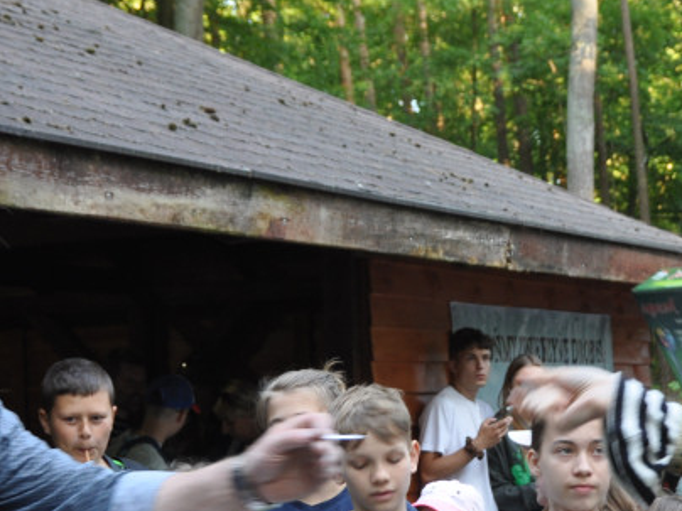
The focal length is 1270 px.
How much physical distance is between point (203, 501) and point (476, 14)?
2720 centimetres

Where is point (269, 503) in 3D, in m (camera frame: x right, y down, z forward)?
(-0.14, 0.48, 2.45)

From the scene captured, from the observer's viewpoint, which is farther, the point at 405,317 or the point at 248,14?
the point at 248,14

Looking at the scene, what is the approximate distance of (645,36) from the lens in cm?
2786

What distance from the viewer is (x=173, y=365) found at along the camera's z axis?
10.0 m

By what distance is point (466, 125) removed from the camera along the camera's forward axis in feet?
106

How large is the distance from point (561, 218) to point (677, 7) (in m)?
21.6

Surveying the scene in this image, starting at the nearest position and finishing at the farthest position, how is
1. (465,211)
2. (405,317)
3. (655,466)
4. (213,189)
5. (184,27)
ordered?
(655,466) → (213,189) → (465,211) → (405,317) → (184,27)

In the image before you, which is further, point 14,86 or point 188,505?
point 14,86

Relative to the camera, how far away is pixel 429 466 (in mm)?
6819

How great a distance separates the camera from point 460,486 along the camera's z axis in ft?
17.1

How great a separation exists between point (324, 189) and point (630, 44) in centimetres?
1839

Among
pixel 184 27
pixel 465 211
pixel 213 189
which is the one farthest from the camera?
pixel 184 27

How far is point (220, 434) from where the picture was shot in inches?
384

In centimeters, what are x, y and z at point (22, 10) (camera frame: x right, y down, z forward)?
(-199, -153, 840)

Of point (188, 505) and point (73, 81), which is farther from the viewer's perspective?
point (73, 81)

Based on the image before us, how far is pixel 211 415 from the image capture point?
389 inches

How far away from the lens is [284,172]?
6218mm

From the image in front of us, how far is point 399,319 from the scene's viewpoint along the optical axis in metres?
8.25

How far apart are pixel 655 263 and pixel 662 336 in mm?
7047

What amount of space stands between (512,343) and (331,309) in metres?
1.66

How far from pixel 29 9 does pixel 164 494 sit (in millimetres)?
6571

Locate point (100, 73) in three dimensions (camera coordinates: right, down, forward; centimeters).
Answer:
(-132, -100, 733)
